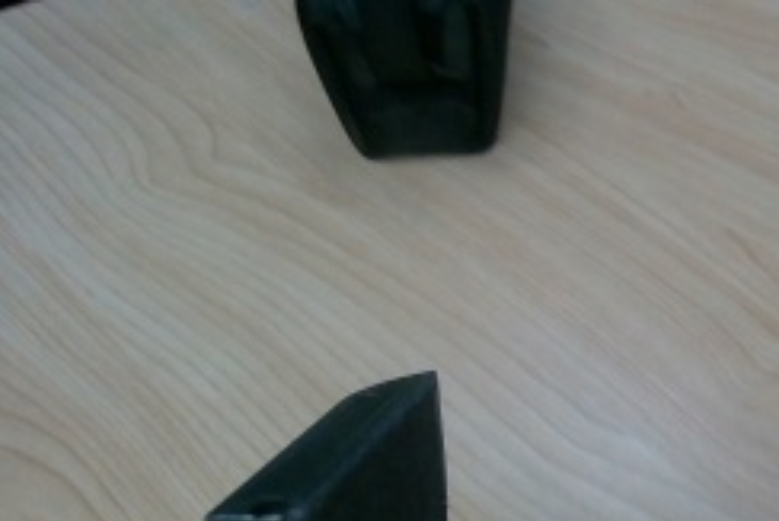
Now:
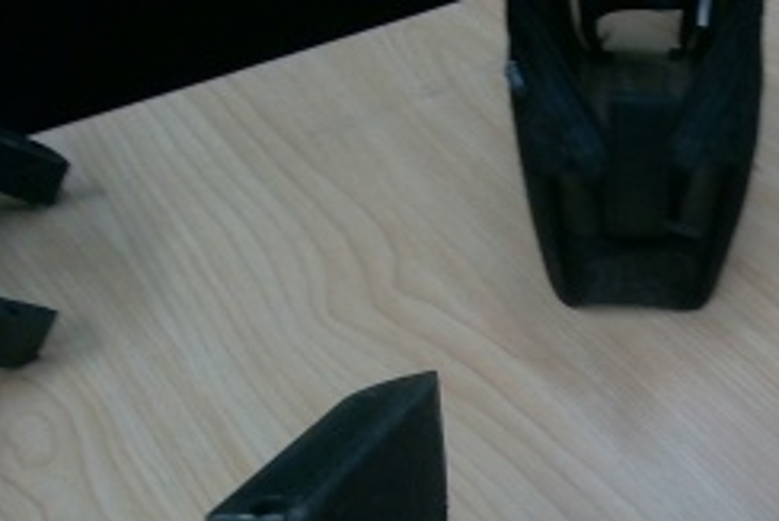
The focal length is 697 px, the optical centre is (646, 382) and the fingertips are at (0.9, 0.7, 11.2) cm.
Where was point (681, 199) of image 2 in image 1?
[441, 44]
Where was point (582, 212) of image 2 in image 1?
[355, 61]
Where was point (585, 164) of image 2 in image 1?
[347, 15]
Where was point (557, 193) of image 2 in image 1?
[327, 42]
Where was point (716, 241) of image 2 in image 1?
[485, 86]
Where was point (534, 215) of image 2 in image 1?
[321, 75]
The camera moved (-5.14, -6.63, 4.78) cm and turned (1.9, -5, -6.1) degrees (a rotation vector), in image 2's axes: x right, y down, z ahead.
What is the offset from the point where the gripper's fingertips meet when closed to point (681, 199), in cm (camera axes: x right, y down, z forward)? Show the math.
Same point in image 1: (441, 44)
Lens distortion: small
Without the rotation = (441, 44) rotated by (-1.9, 5, 6.1) degrees = (542, 62)
Disparity in x = 542 - 681 = -139 px
Pixels from centre = 542 - 646 = -104 px
Depth = (focal length * move right - pixels from centre * move ahead) / disparity = (697 * (-5.14) - (-104) * 4.78) / (-139) = (-3582.58 - (-497.12)) / (-139) = -3085.46 / (-139) = 22.2 cm
Right of the camera = (x - centre x) * depth / focal length = (681 - 646) * 22.2 / 697 = 1.1 cm
Down from the camera = (y - centre y) * depth / focal length = (199 - 382) * 22.2 / 697 = -5.8 cm
Offset = (right, down, depth) - fingertips = (1.1, -5.8, 22.2) - (0.9, 0.7, 11.2) = (0.2, -6.5, 11.0) cm
Between the fingers? no
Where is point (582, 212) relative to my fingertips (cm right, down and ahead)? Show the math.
Same point in image 1: (355, 61)
Lens distortion: small
Without the rotation = (355, 61) rotated by (-1.9, 5, 6.1) degrees = (460, 73)
Disparity in y = 73 - 212 = -139 px
Pixels from centre = 73 - 382 = -309 px
Depth = (focal length * move down - pixels from centre * move ahead) / disparity = (697 * (-6.63) - (-309) * 4.78) / (-139) = (-4621.11 - (-1477.02)) / (-139) = -3144.09 / (-139) = 22.6 cm
Right of the camera = (x - centre x) * depth / focal length = (582 - 646) * 22.6 / 697 = -2.1 cm
Down from the camera = (y - centre y) * depth / focal length = (212 - 382) * 22.6 / 697 = -5.5 cm
Offset = (right, down, depth) - fingertips = (-2.1, -5.5, 22.6) - (0.9, 0.7, 11.2) = (-3.0, -6.2, 11.4) cm
Between the fingers? no
